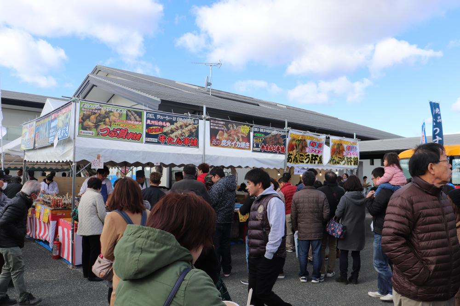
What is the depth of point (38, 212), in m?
8.293
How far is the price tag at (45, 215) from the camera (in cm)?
757.0
